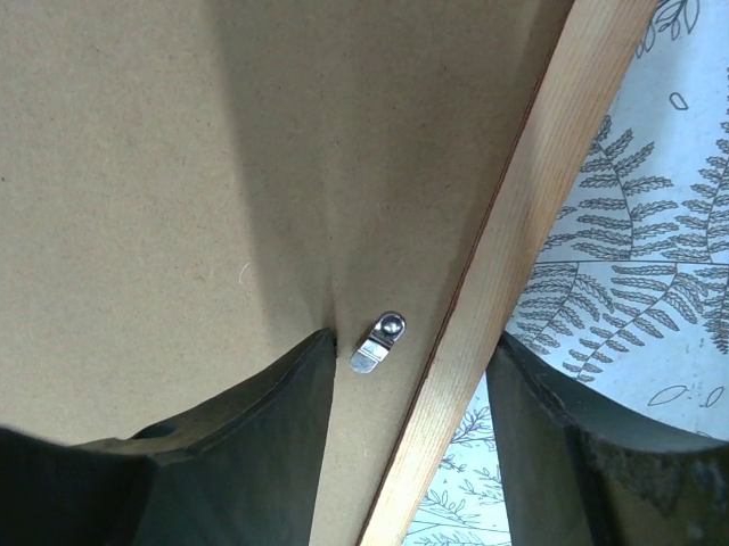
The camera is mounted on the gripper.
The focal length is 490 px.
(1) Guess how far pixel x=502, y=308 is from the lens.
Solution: 13.1 centimeters
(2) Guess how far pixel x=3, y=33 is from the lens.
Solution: 12.6 centimeters
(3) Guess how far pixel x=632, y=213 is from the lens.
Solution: 11.8 centimeters
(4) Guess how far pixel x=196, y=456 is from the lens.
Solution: 5.7 centimeters
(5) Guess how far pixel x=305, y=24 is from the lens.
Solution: 10.8 centimeters
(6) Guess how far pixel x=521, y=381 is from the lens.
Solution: 9.6 centimeters
